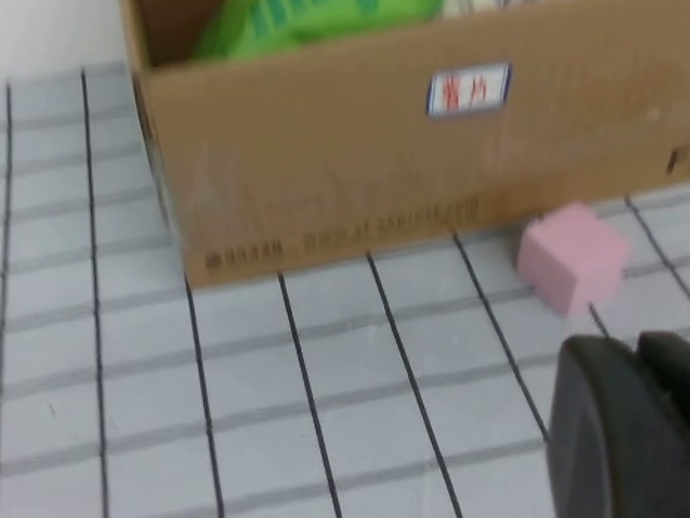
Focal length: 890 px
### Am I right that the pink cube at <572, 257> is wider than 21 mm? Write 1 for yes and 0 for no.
1

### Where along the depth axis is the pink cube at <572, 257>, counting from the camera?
Around 42.1 cm.

